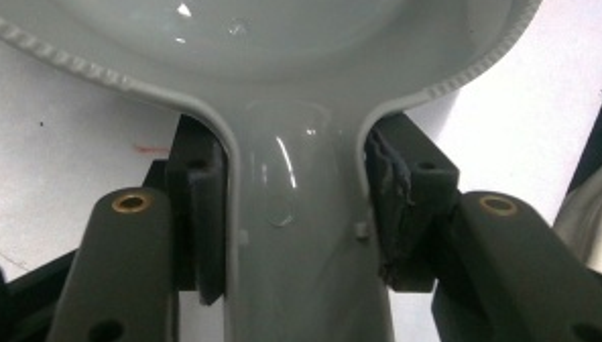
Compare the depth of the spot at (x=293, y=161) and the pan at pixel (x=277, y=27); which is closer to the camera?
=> the spot at (x=293, y=161)
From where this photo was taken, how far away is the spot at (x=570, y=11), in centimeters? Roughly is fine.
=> approximately 17 cm
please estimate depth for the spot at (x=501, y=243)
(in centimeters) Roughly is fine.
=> approximately 7 cm
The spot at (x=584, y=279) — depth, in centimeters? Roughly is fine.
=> approximately 6 cm
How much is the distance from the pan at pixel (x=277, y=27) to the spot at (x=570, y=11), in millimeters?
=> approximately 119 mm
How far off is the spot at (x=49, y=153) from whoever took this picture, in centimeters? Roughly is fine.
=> approximately 10 cm
